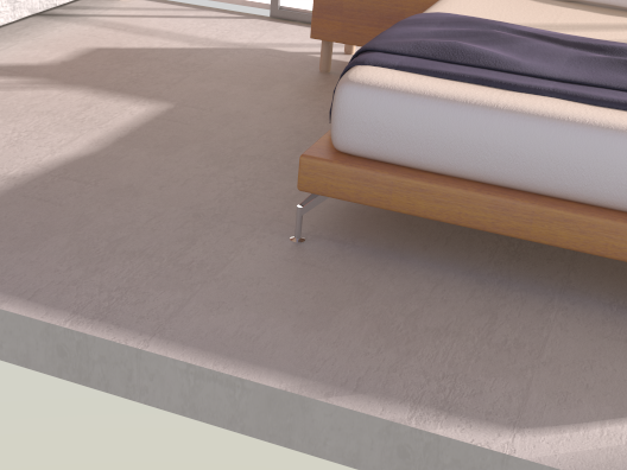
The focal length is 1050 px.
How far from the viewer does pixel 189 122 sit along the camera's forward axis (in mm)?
4521

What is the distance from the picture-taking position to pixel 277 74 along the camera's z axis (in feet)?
17.3

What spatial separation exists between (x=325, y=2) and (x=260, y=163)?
1.35m

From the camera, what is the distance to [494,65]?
11.5 feet

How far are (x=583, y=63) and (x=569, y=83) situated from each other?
0.20 meters

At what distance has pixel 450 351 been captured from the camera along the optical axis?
2.97 metres

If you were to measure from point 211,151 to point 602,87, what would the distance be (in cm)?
157

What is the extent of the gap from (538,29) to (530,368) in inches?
63.9

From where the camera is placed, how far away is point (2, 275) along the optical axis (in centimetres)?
314

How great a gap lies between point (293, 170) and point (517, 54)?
0.98 metres

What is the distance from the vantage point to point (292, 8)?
630 cm

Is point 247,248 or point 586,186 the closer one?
point 586,186

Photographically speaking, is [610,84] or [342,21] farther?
[342,21]

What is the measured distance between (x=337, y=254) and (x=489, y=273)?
0.49m

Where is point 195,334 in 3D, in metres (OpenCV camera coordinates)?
(-0.33, 0.28, 2.94)

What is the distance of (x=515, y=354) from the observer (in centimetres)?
299

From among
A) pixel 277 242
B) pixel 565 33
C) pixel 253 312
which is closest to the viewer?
pixel 253 312

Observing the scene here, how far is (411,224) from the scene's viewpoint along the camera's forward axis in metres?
3.74

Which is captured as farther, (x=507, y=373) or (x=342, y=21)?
(x=342, y=21)

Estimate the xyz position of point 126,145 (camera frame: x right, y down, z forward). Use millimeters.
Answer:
(-756, -363, 4218)

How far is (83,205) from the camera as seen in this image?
3651mm

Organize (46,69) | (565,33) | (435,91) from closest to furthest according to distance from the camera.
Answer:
(435,91), (565,33), (46,69)

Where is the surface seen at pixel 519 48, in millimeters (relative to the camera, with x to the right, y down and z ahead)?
(715, -651, 3708)
